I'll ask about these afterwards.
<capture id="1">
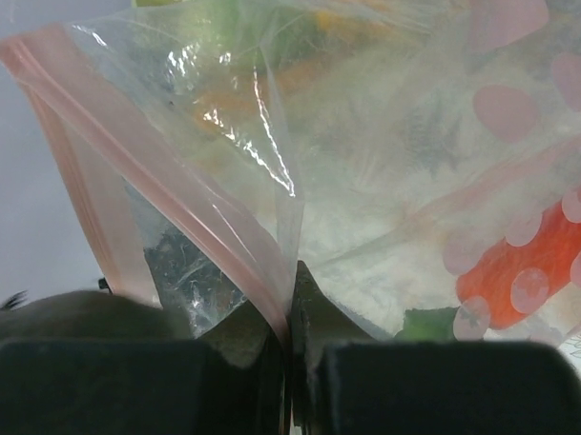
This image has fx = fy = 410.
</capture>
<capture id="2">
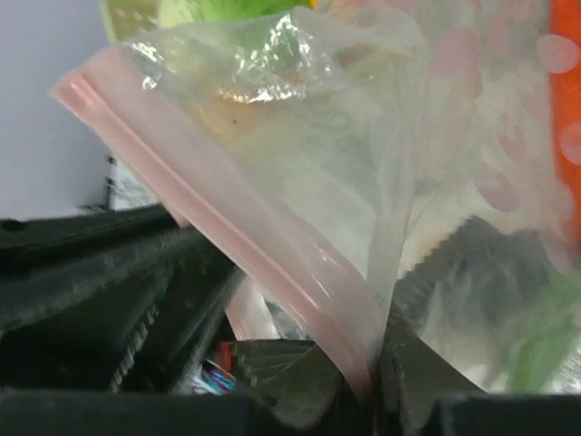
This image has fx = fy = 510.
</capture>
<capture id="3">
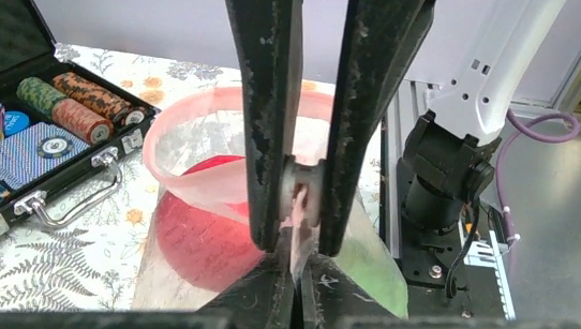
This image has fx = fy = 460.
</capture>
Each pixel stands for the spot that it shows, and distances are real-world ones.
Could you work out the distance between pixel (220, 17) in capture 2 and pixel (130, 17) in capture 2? 15 centimeters.
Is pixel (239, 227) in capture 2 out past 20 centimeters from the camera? No.
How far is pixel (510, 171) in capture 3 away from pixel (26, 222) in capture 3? 61 centimeters.
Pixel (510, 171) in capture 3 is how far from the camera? 63 centimeters.
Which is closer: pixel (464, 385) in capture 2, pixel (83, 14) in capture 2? Pixel (464, 385) in capture 2.
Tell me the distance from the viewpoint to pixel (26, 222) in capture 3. 51 centimeters.
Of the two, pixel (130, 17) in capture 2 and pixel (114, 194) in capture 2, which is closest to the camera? Pixel (130, 17) in capture 2.
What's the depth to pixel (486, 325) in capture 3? 3 centimeters.
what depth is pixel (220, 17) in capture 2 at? 41 centimeters.
